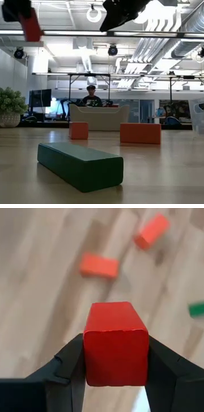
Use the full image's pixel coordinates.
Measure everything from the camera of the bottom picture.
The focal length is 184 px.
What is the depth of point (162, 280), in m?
0.364
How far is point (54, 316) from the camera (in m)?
0.323
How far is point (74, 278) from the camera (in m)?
0.331
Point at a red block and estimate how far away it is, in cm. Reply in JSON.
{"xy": [115, 343], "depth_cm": 8.4}
